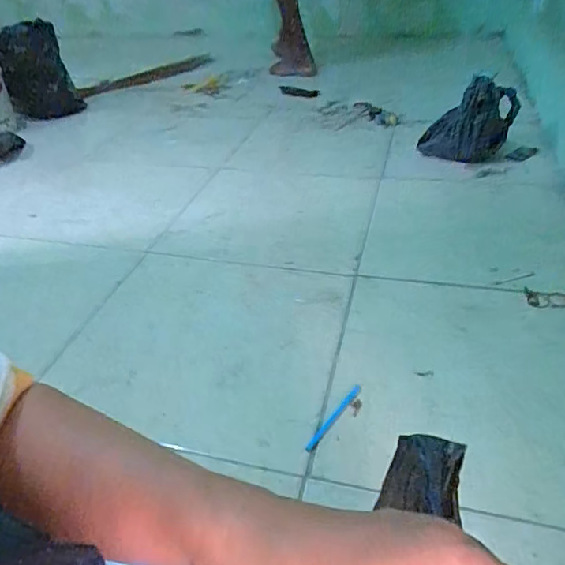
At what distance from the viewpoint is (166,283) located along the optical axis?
968mm

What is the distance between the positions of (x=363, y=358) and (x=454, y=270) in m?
0.283

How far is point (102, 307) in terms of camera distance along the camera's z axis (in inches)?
36.41

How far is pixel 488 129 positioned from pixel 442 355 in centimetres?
79.9

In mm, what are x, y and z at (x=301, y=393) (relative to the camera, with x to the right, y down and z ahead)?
(25, 147, 676)

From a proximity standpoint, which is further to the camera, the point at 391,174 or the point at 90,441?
the point at 391,174

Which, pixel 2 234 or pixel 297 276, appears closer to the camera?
pixel 297 276

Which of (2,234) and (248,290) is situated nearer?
(248,290)

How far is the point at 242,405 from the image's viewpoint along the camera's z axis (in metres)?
0.679

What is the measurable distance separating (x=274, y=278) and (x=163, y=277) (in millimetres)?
222

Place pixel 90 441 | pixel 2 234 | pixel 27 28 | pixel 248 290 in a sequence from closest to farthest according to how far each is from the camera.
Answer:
pixel 90 441 < pixel 248 290 < pixel 2 234 < pixel 27 28

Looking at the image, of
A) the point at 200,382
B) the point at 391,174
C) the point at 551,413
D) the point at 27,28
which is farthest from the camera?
the point at 27,28

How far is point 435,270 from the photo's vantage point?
0.902 m

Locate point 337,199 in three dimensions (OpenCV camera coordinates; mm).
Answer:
(147, -222, 1359)

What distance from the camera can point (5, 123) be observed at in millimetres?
1792

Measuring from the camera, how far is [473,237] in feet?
3.298

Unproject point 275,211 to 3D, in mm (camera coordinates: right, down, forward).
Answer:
(-16, -165, 1177)

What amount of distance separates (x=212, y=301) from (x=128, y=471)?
635 mm

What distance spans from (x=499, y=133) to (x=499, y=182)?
0.536ft

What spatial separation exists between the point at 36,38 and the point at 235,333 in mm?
2245

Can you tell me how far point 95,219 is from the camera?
1214 millimetres

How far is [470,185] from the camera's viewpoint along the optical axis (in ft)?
3.984

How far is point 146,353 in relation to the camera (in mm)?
809
